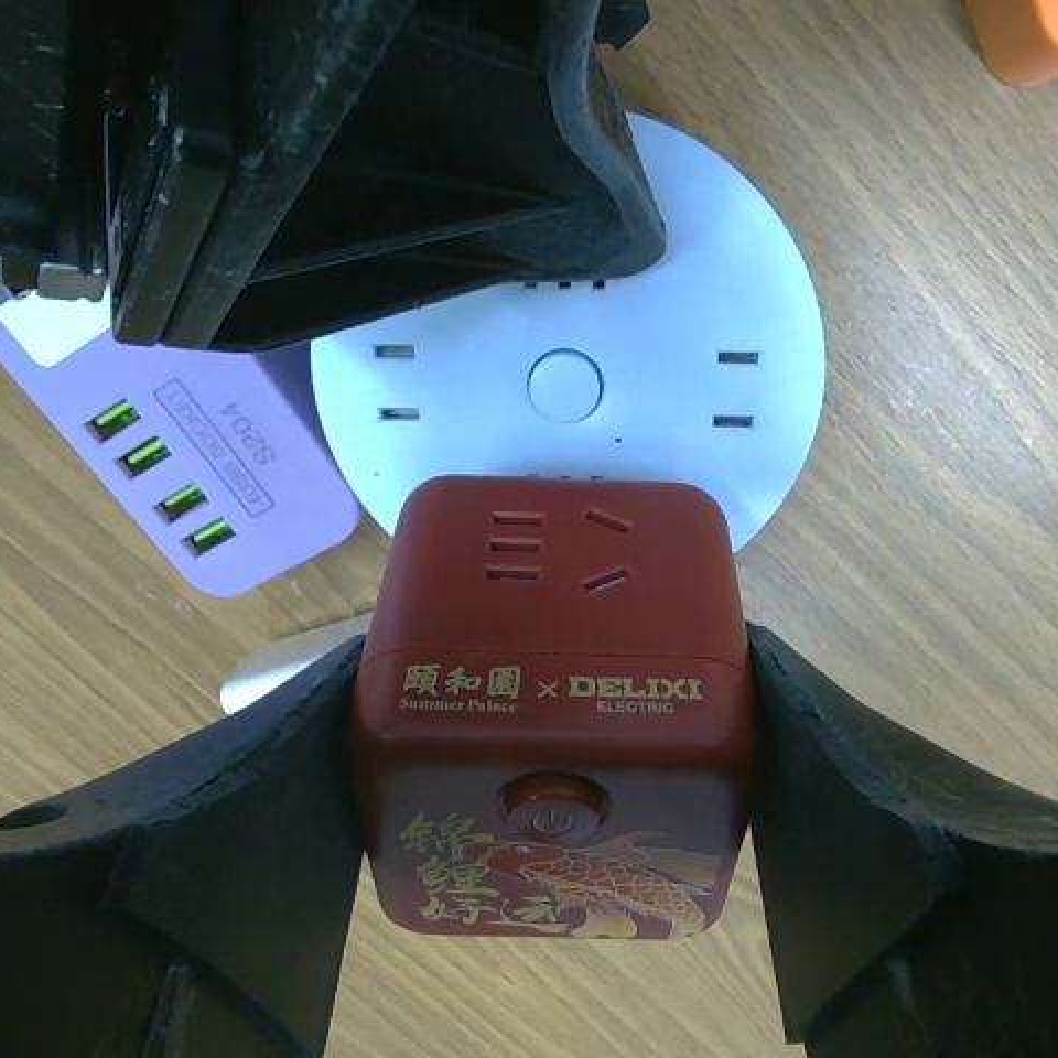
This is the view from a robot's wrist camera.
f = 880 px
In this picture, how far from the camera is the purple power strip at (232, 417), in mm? around 179 millimeters
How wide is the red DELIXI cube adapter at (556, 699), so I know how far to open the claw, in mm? around 52 millimeters
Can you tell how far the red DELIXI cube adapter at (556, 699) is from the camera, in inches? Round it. around 4 inches
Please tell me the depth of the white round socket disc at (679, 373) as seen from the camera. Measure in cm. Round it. around 17 centimeters
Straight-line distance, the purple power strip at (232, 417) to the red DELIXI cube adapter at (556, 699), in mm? around 106 millimeters
